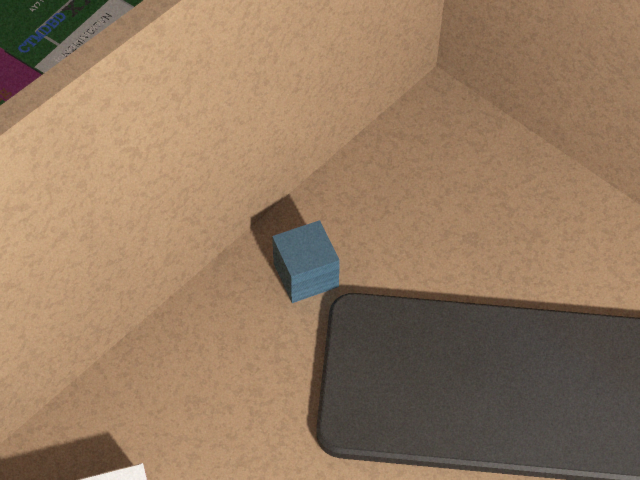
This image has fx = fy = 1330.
Q: What distance separates the block seen at x=306, y=261 from the camera?
A: Around 569 mm.
Q: How far would I have to move to get from the surface at x=553, y=427 to the surface at x=530, y=395 in a straight line?
A: approx 17 mm
Q: How far back from the lens is the surface at x=84, y=381?
A: About 562 mm.
Q: Quick one: depth of the surface at x=598, y=234?
A: It's roughly 605 mm from the lens.
Q: What's the z-distance of the surface at x=618, y=425 from the camera?
A: The camera is 544 mm from the surface at x=618, y=425.
Q: Please tell me the depth of the surface at x=381, y=186 as seen from the camera.
A: 619 mm or so.
Q: How far off is the surface at x=530, y=395 from whoever took this picture?
A: Approximately 551 mm.
Q: So how far away from us is the surface at x=553, y=427 in this picture?
A: Roughly 543 mm.
